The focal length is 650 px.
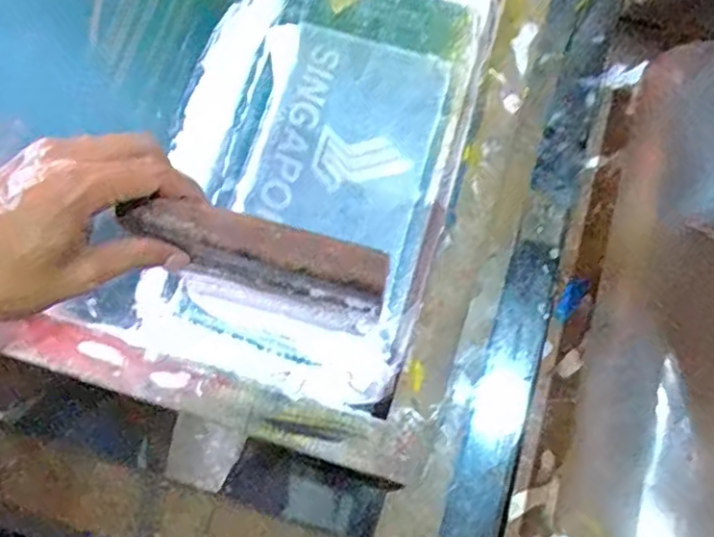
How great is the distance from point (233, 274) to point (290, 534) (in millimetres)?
173

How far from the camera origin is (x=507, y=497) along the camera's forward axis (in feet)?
1.352

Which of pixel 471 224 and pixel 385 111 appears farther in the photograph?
pixel 385 111

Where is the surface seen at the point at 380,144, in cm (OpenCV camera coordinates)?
(1.7, -8.9, 46.9)

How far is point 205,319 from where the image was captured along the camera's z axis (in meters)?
0.439

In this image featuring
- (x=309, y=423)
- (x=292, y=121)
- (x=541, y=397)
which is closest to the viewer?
(x=309, y=423)

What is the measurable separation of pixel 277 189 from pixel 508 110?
169 millimetres

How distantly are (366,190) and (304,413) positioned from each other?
166 millimetres

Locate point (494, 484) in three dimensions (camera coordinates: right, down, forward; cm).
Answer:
(8.8, 13.8, 41.5)

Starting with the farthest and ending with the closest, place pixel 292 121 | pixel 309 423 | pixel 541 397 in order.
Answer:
pixel 292 121 → pixel 541 397 → pixel 309 423

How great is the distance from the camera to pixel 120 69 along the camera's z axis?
49.9 cm

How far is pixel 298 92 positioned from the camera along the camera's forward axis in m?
0.479

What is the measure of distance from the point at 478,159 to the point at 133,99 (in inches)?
10.41

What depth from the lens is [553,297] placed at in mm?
443

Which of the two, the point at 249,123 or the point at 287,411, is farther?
the point at 249,123

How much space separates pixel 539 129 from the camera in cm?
47.4

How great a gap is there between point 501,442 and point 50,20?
18.56 inches

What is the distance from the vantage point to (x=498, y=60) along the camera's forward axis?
442 millimetres

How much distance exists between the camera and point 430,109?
0.474 metres

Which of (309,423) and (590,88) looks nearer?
(309,423)

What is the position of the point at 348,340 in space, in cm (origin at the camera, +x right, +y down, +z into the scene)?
(-0.6, 4.7, 42.9)

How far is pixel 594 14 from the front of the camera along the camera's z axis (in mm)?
492

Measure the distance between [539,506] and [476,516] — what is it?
0.132 feet
